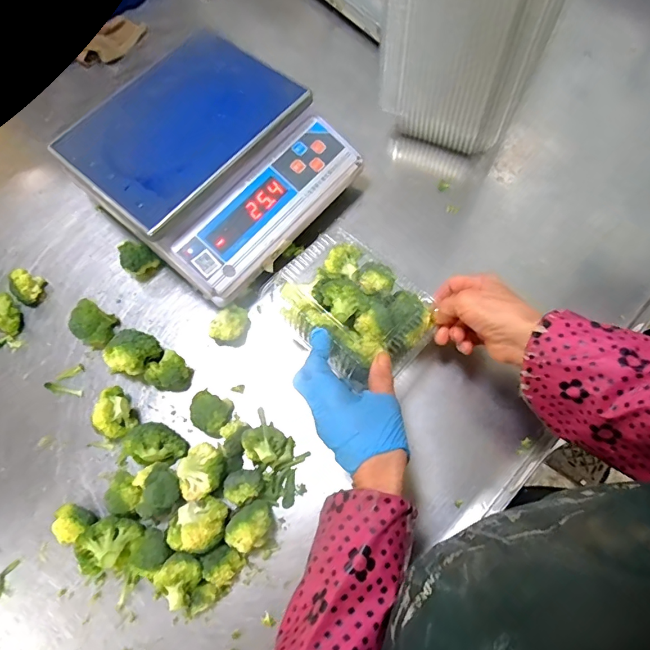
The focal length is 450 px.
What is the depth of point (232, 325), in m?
0.543
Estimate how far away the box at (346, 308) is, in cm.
49.6
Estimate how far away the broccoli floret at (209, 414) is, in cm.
51.7
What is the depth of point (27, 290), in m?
0.584
